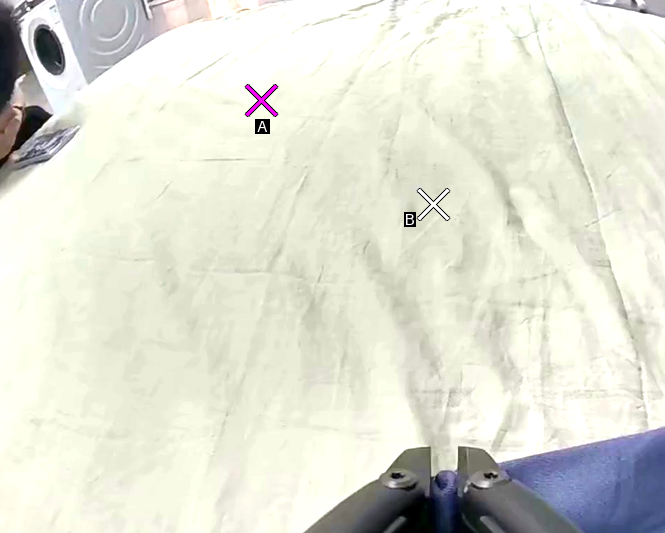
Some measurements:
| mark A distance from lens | 16.6 inches. |
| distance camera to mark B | 10.0 inches. |
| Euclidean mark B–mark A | 10.4 inches. |
